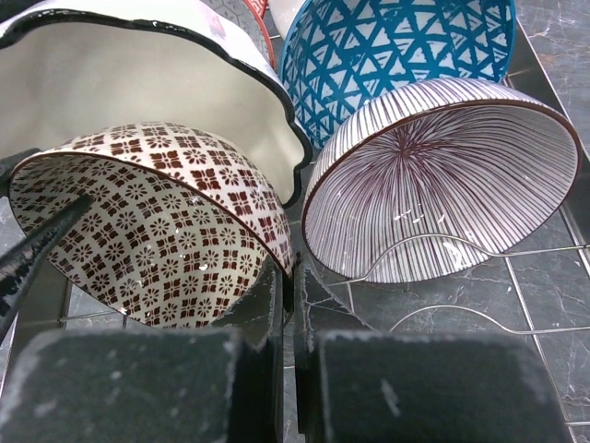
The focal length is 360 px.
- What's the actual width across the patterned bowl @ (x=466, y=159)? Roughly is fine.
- Roughly 11 centimeters
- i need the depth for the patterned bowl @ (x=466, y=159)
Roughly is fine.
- Roughly 19 centimeters
